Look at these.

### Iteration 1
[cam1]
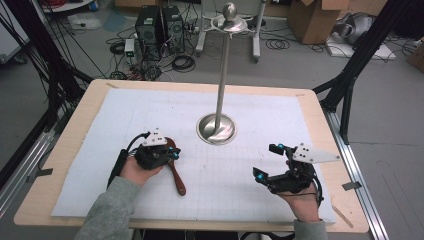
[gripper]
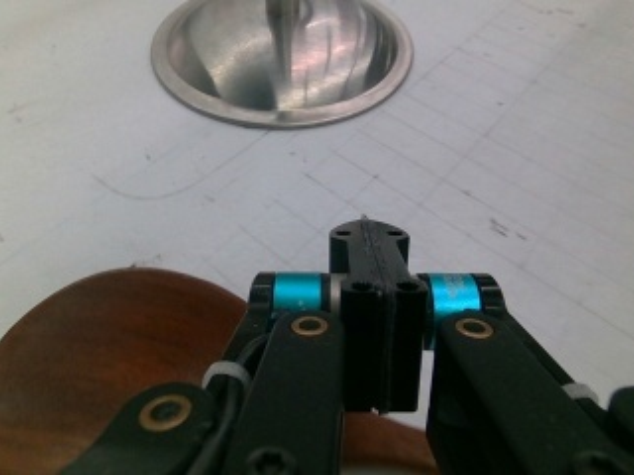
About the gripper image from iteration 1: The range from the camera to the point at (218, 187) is 19 cm.

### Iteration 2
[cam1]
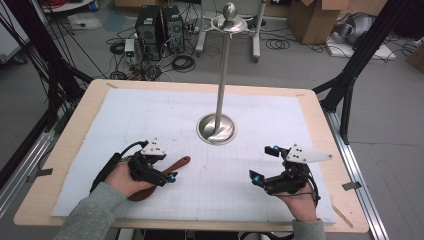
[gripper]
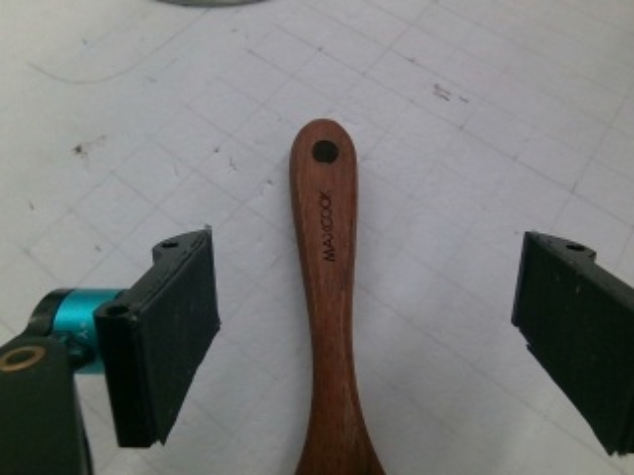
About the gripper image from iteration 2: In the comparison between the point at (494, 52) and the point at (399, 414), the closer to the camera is the point at (399, 414).
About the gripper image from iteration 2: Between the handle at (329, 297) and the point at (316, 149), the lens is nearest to the handle at (329, 297).
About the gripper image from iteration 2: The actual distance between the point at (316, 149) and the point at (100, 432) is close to 11 cm.
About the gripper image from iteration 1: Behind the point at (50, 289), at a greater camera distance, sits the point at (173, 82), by 7 cm.
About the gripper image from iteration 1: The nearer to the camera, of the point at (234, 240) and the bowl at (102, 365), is the bowl at (102, 365).
